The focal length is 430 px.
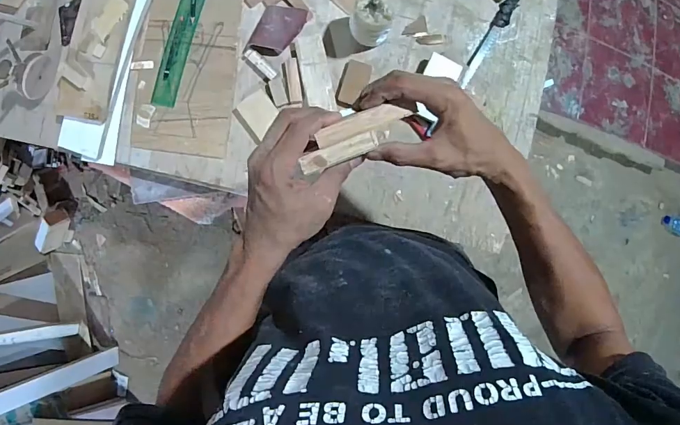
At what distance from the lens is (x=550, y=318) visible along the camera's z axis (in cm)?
39.7

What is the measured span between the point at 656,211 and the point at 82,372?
245.5 centimetres

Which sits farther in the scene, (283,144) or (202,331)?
(202,331)

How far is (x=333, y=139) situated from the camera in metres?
0.37

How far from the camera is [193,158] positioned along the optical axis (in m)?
0.69

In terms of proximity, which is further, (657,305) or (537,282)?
(657,305)

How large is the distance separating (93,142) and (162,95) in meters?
0.15

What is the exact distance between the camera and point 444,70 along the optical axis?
62.8cm

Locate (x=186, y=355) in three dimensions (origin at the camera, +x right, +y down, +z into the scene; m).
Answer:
(-0.148, 0.137, 0.380)

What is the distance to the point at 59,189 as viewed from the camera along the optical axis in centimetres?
143.8

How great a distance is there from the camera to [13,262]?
4.329 ft

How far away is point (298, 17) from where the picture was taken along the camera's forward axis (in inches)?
25.11

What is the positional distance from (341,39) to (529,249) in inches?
17.92

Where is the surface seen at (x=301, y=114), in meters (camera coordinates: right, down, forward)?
(-0.032, -0.084, 0.358)

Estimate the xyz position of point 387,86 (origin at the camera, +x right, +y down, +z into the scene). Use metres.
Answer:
(0.041, -0.107, 0.352)

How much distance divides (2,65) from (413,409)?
0.79m

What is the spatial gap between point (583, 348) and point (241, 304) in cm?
33.9

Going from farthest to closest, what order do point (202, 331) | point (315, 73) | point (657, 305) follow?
point (657, 305), point (315, 73), point (202, 331)

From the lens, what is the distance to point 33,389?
1.23 metres

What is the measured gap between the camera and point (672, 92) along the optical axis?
120.1cm

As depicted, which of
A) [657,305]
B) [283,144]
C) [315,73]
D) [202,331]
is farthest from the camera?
[657,305]

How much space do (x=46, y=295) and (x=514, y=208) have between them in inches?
70.37
